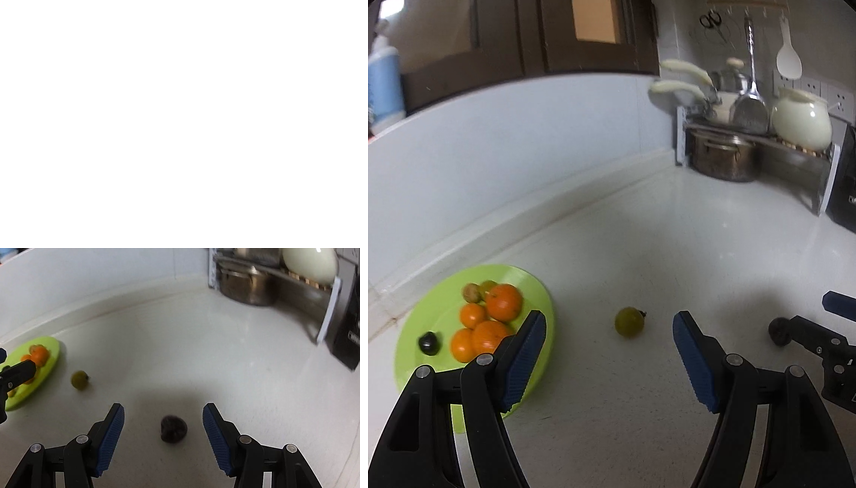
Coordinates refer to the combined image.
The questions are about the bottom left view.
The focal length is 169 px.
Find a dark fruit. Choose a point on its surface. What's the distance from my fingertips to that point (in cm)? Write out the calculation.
Where the fingertips would meet: pixel (164, 407), depth ≈ 12.9 cm
Dark fruit: pixel (173, 429), depth ≈ 15.7 cm
Forward = object depth − fingertip depth = 15.7 − 12.9 = 2.8 cm
Right of the fingertips ≈ 0.9 cm
Down from the fingertips ≈ 3.2 cm
Distance = √(forward² + right² + down²) = √(2.8² + 0.9² + 3.2²) = 4.3 cm
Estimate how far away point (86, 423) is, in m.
0.191
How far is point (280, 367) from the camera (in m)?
0.238
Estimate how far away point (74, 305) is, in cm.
38.2
